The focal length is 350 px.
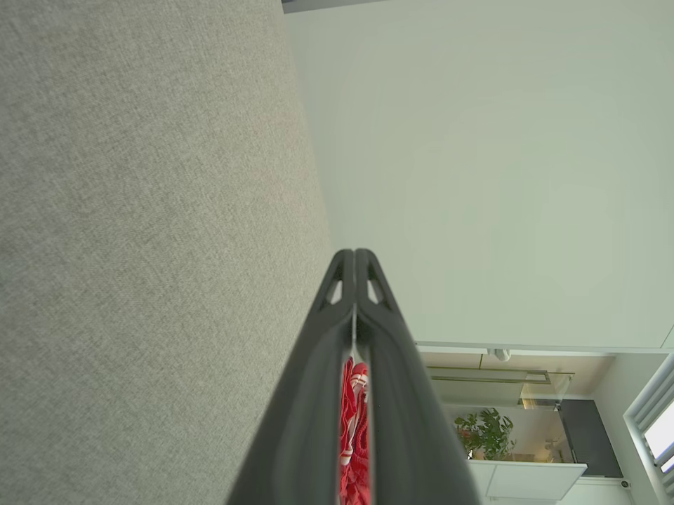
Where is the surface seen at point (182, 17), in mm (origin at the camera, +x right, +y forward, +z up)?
(-81, 173, 124)

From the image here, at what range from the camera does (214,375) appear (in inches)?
8.33

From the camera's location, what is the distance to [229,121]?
0.707 feet

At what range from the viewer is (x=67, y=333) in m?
0.13

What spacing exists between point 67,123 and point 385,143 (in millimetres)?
647

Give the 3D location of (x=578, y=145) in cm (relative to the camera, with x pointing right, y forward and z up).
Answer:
(47.2, 64.4, 21.0)

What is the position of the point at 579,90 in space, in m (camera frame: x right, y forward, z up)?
(0.441, 0.591, 0.294)

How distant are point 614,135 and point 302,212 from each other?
65.8 cm

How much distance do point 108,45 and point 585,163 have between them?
0.80 meters

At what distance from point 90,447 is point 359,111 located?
669 mm

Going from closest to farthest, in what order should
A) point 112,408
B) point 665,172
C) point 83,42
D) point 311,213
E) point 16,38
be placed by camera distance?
point 16,38, point 83,42, point 112,408, point 311,213, point 665,172

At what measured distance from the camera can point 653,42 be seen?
1.751 feet

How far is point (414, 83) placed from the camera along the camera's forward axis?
63.5 cm

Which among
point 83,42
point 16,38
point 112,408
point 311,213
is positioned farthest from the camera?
point 311,213

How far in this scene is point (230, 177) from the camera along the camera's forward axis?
217mm

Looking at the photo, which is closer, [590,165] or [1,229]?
[1,229]

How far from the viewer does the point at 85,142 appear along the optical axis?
0.427ft

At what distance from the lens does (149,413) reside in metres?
0.17

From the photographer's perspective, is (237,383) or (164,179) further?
(237,383)

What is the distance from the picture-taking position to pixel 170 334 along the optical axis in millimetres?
178

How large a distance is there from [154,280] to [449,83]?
0.64 m

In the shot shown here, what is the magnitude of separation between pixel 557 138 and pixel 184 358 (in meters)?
0.74

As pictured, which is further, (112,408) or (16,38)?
(112,408)
